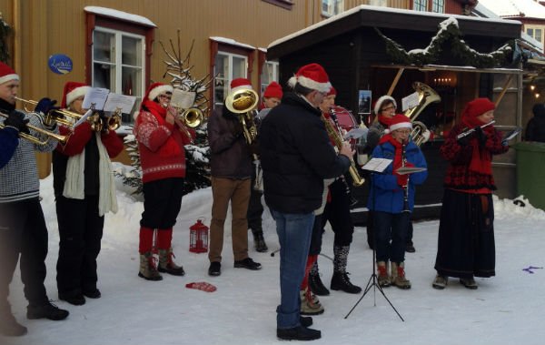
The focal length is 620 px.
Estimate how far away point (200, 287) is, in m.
5.71
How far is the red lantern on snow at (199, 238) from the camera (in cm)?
726.0
